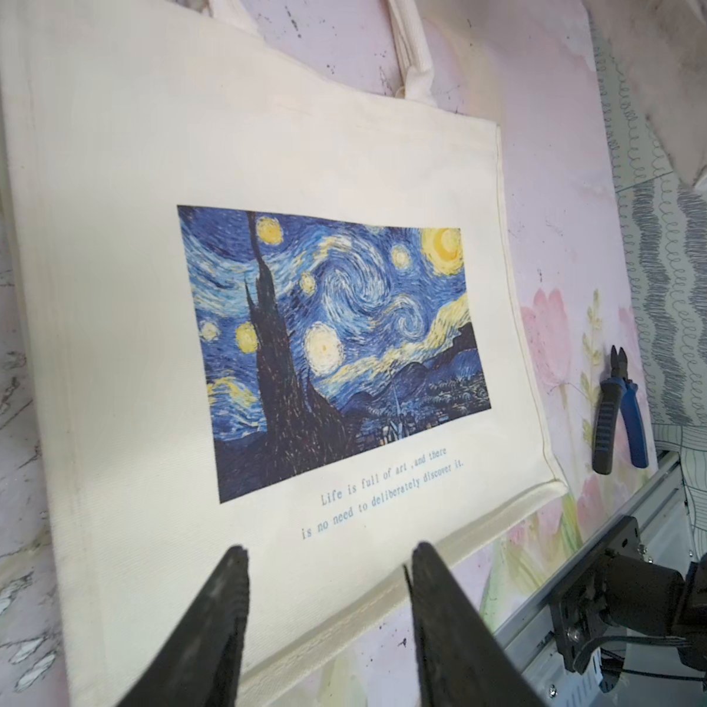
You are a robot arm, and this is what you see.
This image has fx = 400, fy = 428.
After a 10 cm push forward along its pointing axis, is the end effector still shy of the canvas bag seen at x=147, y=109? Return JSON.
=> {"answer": true}
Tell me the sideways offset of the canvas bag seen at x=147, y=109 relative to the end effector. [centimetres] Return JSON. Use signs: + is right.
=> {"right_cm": -9.3}
